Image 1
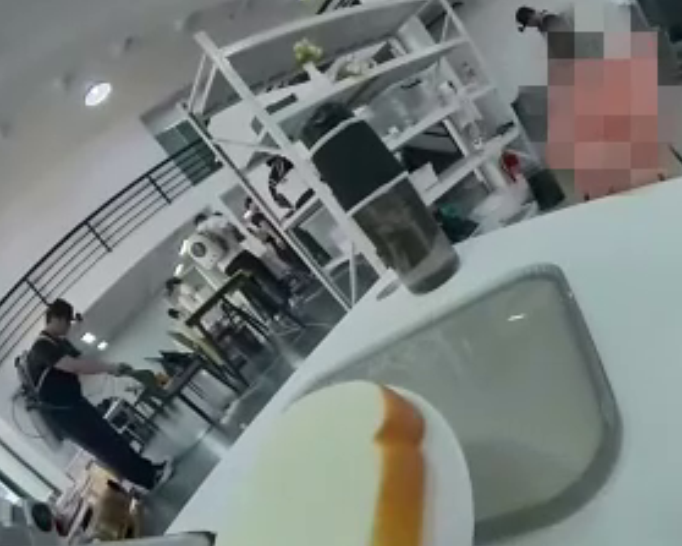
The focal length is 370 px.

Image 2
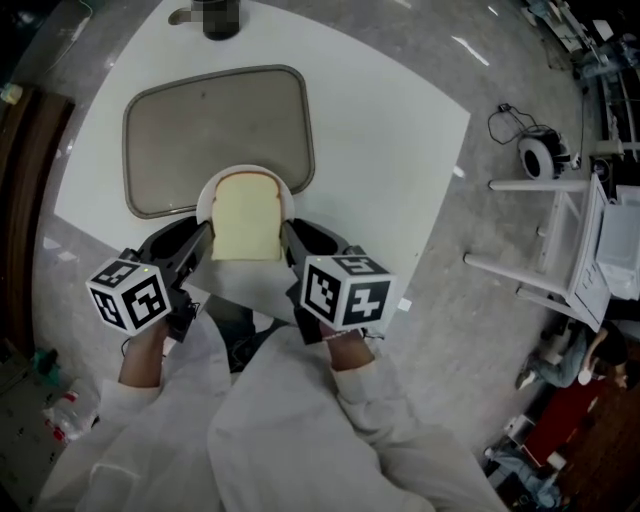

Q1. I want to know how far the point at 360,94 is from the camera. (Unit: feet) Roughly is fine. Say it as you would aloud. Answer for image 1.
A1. Eight feet.

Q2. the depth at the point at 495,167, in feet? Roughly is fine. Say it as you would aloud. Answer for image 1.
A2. Eleven feet.

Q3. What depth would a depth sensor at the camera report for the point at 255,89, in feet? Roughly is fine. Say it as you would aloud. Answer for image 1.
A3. Eight feet.

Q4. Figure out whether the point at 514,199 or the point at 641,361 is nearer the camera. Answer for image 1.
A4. The point at 641,361.

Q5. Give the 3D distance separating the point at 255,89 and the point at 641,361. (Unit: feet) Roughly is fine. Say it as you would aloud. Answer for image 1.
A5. Nine feet.

